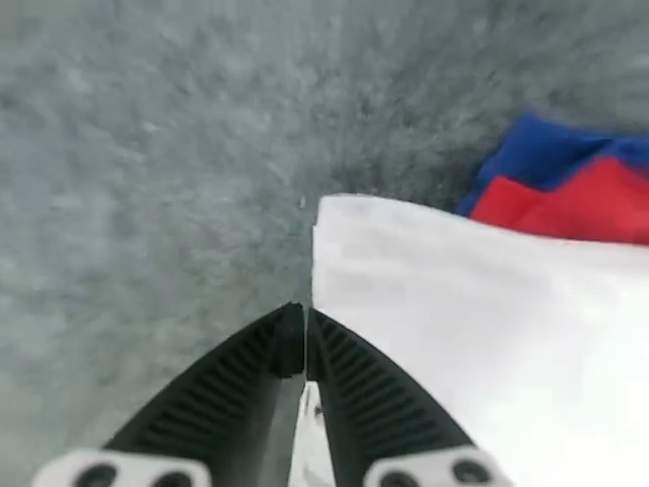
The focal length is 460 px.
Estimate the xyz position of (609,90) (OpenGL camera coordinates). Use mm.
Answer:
(105, 55, -168)

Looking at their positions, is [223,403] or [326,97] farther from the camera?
[326,97]

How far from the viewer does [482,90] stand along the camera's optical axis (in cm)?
16.5

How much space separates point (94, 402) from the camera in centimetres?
18.8

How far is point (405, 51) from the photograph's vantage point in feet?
0.524

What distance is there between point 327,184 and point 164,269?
0.228 ft

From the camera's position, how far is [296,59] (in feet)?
0.520

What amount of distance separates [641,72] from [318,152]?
12.1cm

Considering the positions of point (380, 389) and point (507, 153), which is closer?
point (380, 389)

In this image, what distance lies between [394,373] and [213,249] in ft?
0.312

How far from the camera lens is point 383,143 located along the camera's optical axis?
0.550ft

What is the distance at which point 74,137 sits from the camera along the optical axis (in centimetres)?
16.0

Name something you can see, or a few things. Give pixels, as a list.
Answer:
- flat white shirt [477, 334]
- red shirt [578, 202]

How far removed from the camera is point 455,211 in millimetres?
176

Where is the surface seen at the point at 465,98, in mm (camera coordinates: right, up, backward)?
(52, 51, -165)

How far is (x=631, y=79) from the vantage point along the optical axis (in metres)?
0.168

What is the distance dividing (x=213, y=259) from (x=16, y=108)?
8.4 cm

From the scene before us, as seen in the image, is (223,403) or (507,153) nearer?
(223,403)
